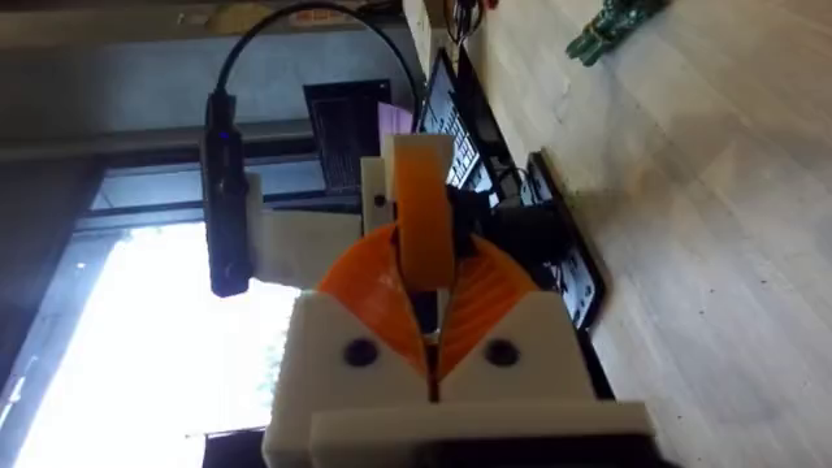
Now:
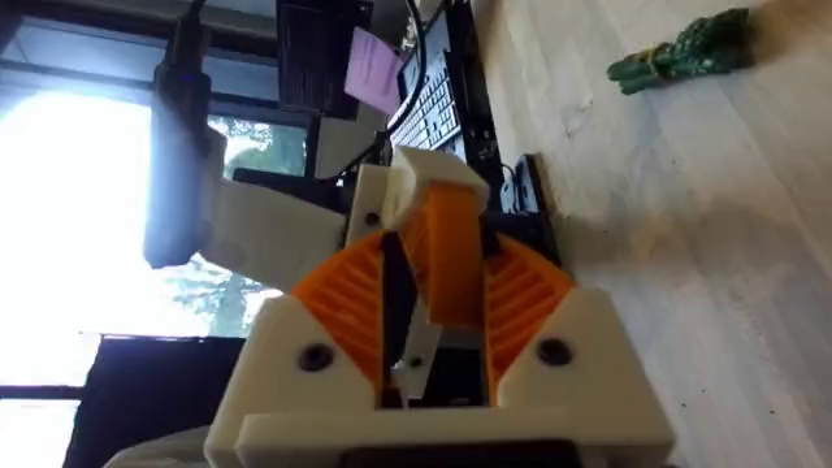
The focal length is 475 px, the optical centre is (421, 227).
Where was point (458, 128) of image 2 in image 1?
[477, 155]
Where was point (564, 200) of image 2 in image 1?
[571, 179]
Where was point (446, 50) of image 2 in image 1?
[450, 91]
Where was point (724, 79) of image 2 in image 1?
[652, 22]
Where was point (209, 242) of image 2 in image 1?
[261, 265]
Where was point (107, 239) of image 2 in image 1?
[199, 348]
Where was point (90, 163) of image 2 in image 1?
[175, 282]
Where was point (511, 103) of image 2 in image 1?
[513, 116]
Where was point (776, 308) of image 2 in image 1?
[741, 190]
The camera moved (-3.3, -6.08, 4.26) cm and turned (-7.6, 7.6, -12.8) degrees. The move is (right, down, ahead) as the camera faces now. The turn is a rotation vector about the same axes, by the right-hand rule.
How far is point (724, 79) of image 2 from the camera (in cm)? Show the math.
In image 1: (652, 22)
Lens distortion: small
Without the rotation = (652, 22) rotated by (7.6, -7.6, 12.8) degrees = (635, 9)
Shift in x = 635 - 724 = -89 px
Pixels from centre = 635 - 421 = 214 px
Depth = (focal length × move right - pixels from centre × move ahead) / shift = (475 × (-3.3) - 214 × 4.26) / (-89) = (-1567.5 - 911.64) / (-89) = -2479.14 / (-89) = 27.9 cm
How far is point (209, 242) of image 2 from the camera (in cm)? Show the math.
In image 1: (261, 265)
Lens distortion: small
Without the rotation = (261, 265) rotated by (7.6, -7.6, 12.8) degrees = (189, 157)
Shift in y = 157 - 242 = -85 px
Pixels from centre = 157 - 227 = -70 px
Depth = (focal length × move down - pixels from centre × move ahead) / shift = (475 × (-6.08) - (-70) × 4.26) / (-85) = (-2888 - (-298.2)) / (-85) = -2589.8 / (-85) = 30.5 cm
